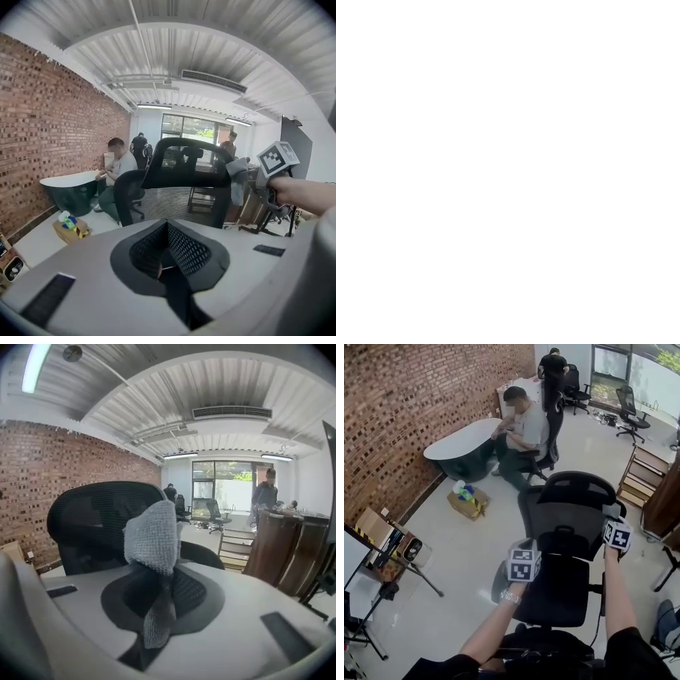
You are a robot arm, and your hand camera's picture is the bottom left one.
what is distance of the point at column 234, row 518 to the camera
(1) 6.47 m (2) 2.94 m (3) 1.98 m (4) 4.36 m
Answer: 2
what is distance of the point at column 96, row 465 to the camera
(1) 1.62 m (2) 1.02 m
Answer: 1
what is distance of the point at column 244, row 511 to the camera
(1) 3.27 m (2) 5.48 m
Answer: 1
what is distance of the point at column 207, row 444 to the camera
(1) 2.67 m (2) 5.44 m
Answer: 1
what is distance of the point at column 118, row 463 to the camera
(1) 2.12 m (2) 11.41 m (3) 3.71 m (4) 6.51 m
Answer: 1
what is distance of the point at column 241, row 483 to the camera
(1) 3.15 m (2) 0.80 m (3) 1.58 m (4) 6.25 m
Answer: 1
